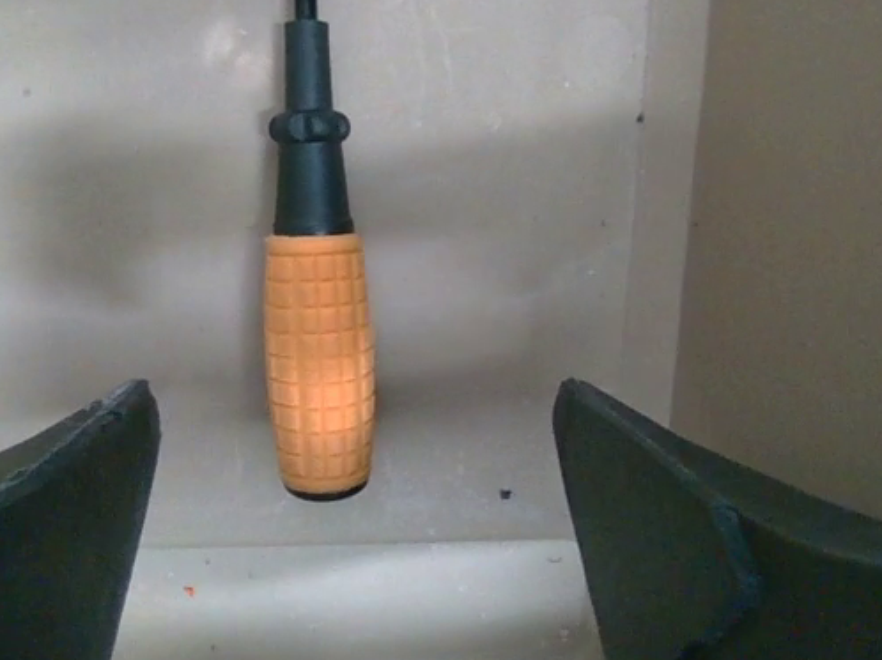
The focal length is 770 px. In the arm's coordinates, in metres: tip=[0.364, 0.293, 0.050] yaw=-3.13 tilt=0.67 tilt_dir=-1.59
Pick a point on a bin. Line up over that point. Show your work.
Bin: at (57, 138)
Spot straight below the gripper: (358, 378)
Gap right in the image ≈ -0.062 m
Gap up in the image ≈ 0.049 m
Image right, in the arm's axes = (cos(yaw), sin(yaw)) = (cos(-3.13), sin(-3.13)) = (-1.000, -0.012)
Image up, in the arm's axes = (-sin(yaw), cos(yaw)) = (0.012, -1.000)
Move = gap right · image right + gap up · image up = -0.062 · (-1.000, -0.012) + 0.049 · (0.012, -1.000) = (0.063, -0.048) m
New position = tip + move = (0.364, 0.293) + (0.063, -0.048) = (0.427, 0.245) m
Length of the move = √(0.063² + (-0.048)²) = 0.079 m
Lined up before moving (within 0.02 m)? 0.079 ≥ 0.02, so no
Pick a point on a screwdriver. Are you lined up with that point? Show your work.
Screwdriver: at (319, 360)
Spot straight below the gripper: (358, 378)
Gap right in the image ≈ -0.008 m
Gap up in the image ≈ 0.004 m
Image right, in the arm's axes = (cos(yaw), sin(yaw)) = (cos(-3.13), sin(-3.13)) = (-1.000, -0.012)
Image up, in the arm's axes = (-sin(yaw), cos(yaw)) = (0.012, -1.000)
Move = gap right · image right + gap up · image up = -0.008 · (-1.000, -0.012) + 0.004 · (0.012, -1.000) = (0.008, -0.004) m
New position = tip + move = (0.364, 0.293) + (0.008, -0.004) = (0.372, 0.289) m
Length of the move = √(0.008² + (-0.004)²) = 0.009 m
Lined up (within 0.02 m)? 0.009 < 0.02, so yes
